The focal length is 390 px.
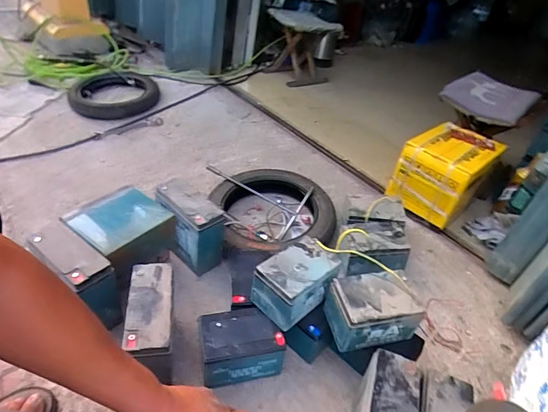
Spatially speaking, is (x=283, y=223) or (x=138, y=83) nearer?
(x=283, y=223)

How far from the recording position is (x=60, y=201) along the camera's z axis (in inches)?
42.51

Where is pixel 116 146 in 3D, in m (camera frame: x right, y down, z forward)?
(-0.534, -0.200, 1.308)

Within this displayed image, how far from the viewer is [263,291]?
2.365ft

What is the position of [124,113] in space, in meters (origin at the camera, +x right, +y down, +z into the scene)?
(-0.530, -0.328, 1.368)

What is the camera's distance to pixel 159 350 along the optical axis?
0.60m

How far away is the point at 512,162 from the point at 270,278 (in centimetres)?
128.7

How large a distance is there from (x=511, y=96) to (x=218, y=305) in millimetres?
1176

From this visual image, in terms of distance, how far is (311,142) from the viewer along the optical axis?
1380mm

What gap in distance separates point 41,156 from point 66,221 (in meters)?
0.50

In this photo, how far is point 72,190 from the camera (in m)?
1.12

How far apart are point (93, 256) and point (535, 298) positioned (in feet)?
2.92

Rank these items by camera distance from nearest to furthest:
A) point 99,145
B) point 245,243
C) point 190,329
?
point 190,329 < point 245,243 < point 99,145

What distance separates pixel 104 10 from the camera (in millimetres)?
1955

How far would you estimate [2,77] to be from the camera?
1589 millimetres

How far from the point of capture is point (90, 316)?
40.5 centimetres

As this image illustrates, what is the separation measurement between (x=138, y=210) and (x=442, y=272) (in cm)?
77.1

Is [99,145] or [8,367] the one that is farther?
[99,145]

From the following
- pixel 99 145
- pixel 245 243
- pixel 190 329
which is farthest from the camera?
pixel 99 145

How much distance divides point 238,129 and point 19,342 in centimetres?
115.8

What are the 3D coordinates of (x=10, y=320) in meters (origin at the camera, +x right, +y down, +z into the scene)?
(-0.231, 0.100, 0.339)

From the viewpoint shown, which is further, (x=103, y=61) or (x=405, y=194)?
(x=103, y=61)

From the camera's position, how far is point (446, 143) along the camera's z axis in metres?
1.14
